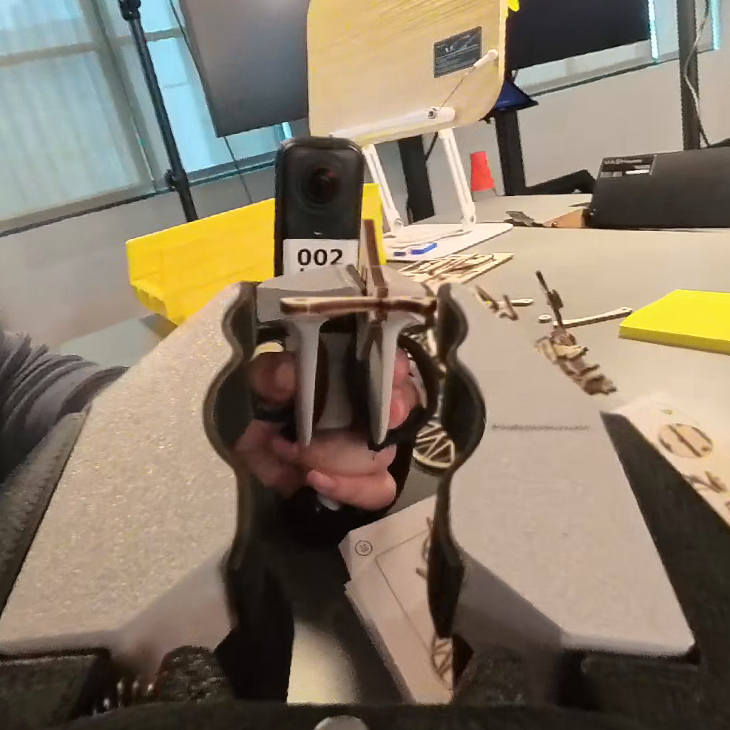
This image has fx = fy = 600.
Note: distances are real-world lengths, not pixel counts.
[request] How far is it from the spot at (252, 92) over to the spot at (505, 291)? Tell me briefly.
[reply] It comes to 131cm.
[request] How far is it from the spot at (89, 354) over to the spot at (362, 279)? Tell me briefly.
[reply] It comes to 60cm.
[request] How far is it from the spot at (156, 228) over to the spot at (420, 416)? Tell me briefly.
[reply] It comes to 297cm.
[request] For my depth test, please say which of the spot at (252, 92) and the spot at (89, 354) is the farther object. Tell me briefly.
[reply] The spot at (252, 92) sits farther back.
